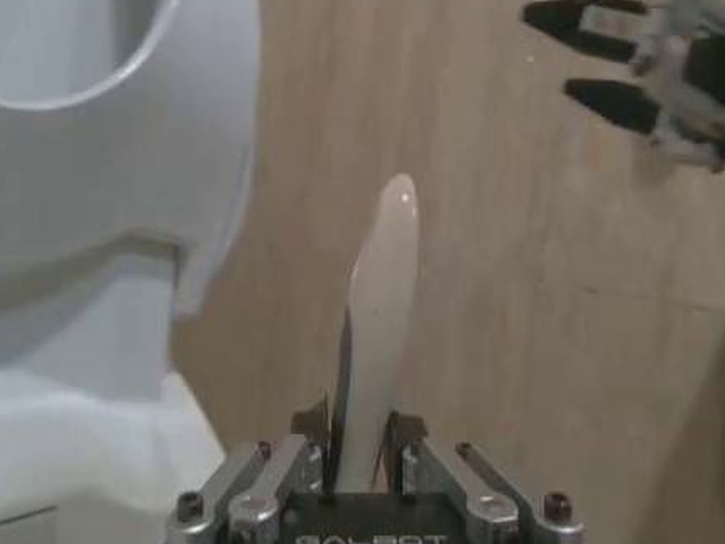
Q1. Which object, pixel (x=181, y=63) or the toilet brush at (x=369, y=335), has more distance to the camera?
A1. Pixel (x=181, y=63).

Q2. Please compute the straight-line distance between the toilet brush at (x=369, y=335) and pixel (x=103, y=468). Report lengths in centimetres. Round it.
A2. 23 centimetres.

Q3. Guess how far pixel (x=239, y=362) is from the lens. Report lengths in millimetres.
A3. 720 millimetres.

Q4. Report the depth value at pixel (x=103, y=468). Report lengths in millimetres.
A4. 324 millimetres.

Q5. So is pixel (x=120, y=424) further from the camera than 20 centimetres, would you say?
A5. Yes.

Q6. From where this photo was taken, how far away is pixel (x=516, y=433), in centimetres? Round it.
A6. 58 centimetres.

